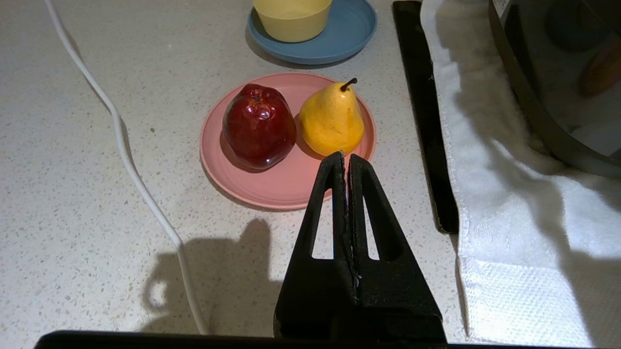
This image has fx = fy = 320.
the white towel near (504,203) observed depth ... 328 mm
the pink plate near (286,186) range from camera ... 344 mm
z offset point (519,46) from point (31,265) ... 57 mm
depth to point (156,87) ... 438 mm
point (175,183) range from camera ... 354 mm
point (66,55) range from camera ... 472 mm
